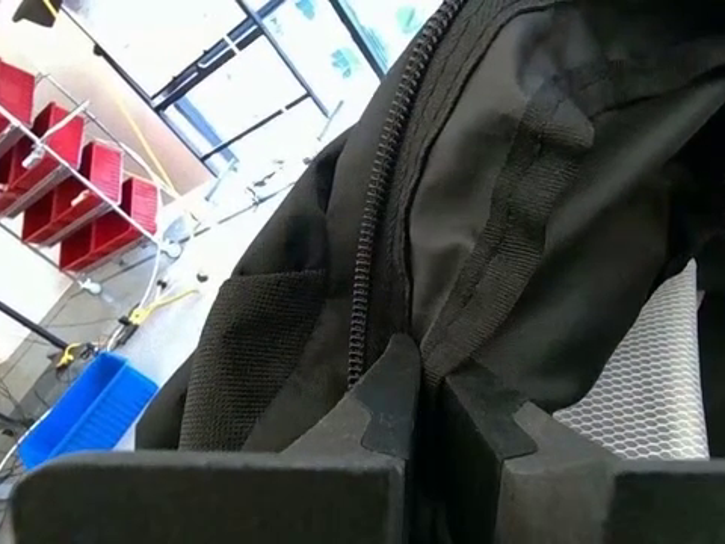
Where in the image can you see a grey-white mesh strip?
[647,363]

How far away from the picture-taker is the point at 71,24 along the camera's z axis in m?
3.034

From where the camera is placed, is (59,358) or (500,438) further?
(59,358)

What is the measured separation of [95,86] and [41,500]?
384.2 cm

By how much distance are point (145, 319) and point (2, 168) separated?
154.2cm

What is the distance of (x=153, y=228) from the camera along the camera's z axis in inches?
139.85

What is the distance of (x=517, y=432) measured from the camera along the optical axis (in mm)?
62

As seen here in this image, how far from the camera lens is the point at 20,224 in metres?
3.721

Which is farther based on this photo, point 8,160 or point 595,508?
point 8,160

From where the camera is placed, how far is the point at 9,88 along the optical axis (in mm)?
3010

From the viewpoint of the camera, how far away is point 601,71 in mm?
125

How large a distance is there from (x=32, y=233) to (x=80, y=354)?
3.519 ft

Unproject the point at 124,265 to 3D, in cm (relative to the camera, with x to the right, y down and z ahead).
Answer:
(-178.6, -5.1, 371.7)

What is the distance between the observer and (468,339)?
10.3cm

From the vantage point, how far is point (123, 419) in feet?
7.749

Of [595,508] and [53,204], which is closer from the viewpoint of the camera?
[595,508]

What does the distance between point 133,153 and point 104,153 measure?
18.1cm

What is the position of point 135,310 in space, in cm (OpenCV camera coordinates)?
(-152.3, 25.9, 331.3)
